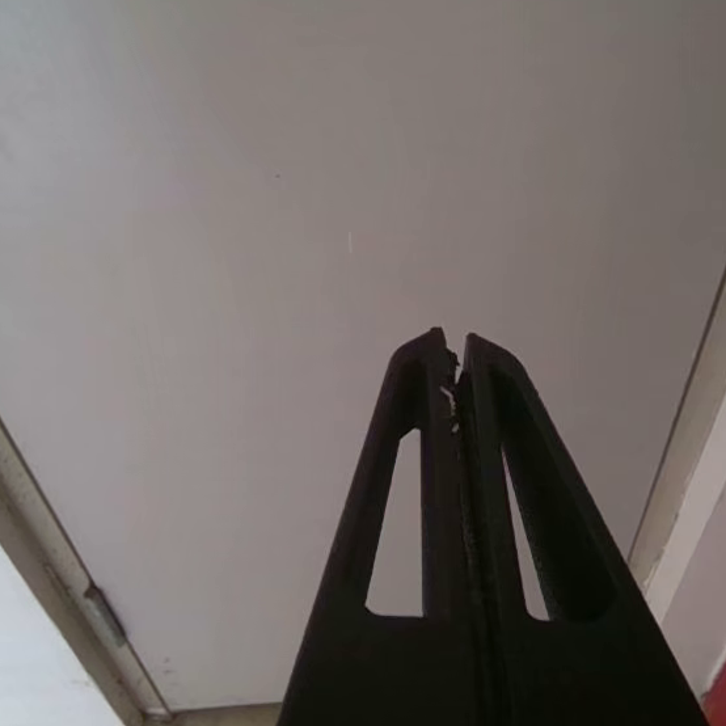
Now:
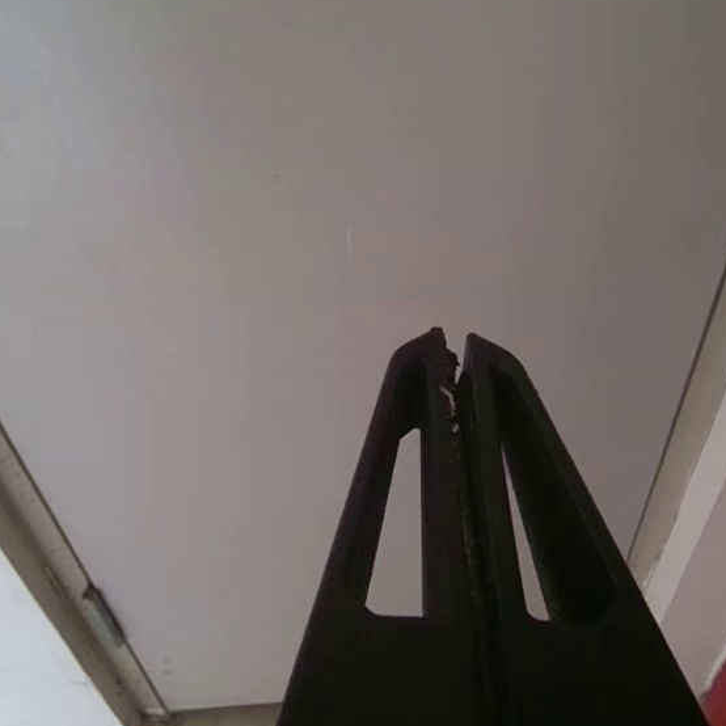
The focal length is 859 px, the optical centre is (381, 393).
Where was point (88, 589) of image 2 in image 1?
[89, 588]
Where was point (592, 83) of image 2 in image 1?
[593, 83]
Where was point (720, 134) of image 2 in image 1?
[720, 134]
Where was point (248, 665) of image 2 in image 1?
[249, 663]
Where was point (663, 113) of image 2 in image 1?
[664, 113]
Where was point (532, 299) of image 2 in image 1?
[533, 299]
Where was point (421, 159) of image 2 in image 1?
[422, 158]
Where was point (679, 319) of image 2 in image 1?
[680, 318]
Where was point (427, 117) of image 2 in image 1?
[429, 117]
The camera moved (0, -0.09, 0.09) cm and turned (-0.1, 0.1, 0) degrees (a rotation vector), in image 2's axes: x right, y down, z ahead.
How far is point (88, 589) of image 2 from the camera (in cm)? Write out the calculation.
Same point in image 1: (89, 588)
Lens distortion: small
With the camera's turn undone = (89, 588) rotated by (0.1, -0.1, 0) degrees = (87, 587)
Disparity in y = 587 − 589 = -2 px, too small to triangulate
Depth ≈ 77.8 cm
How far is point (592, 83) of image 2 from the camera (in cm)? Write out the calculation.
Same point in image 1: (593, 83)
Lens distortion: small
With the camera's turn undone = (593, 83) rotated by (0.1, -0.1, 0) degrees = (592, 81)
Disparity in y = 81 − 83 = -2 px, too small to triangulate
Depth ≈ 44.8 cm
